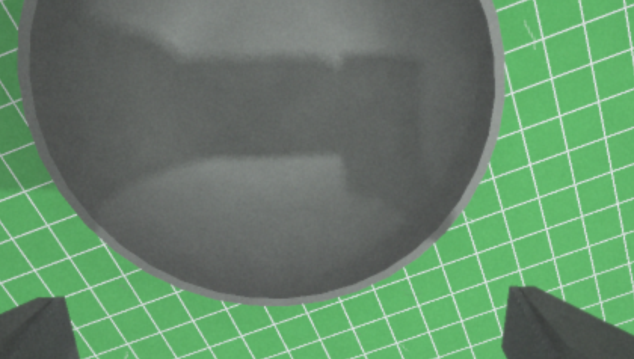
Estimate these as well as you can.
Say the depth of pixel (x=357, y=94). [mm] Just the number.
169
Say the depth of the bowl @ (x=261, y=65). [mm] Just the number.
166
Say the depth of pixel (x=258, y=101). [mm] Just the number.
171
